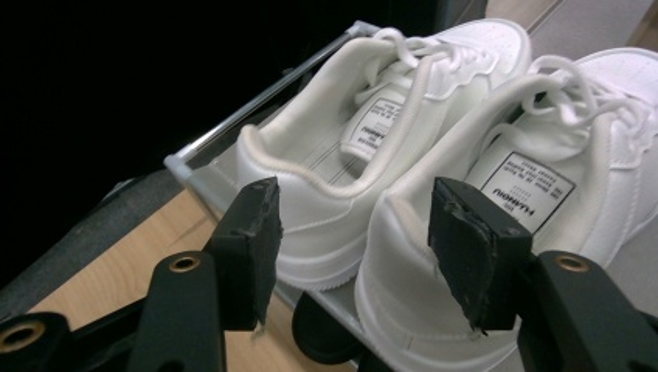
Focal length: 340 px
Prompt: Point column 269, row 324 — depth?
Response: 394 mm

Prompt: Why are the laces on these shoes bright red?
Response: They aren't red; the laces are white.

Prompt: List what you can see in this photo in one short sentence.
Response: I can see a pair of white lace-up shoes on a rack with a metal rail, a light wood surface, and two black gripper fingers.

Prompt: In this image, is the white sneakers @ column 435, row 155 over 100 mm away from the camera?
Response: Yes

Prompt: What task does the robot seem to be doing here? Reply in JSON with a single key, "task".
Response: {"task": "picking up or placing a shoe on a rack"}

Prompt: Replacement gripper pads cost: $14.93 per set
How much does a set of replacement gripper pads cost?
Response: $14.93 per set

